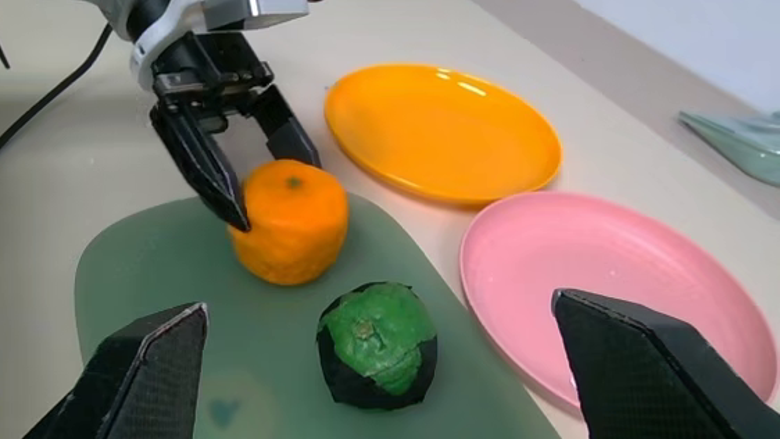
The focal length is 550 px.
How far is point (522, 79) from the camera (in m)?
0.579
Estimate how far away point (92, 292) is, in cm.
30.0
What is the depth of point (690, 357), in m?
0.069
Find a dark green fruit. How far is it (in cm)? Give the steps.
Location: (378, 335)
Edges: (376, 282), (376, 407)
Size in the image = 407 − 282 = 125 px
Real size ≈ 5.8 cm
Depth = focal length × real size ÷ size in the image = 550 × 5.8 ÷ 125 = 25.5 cm
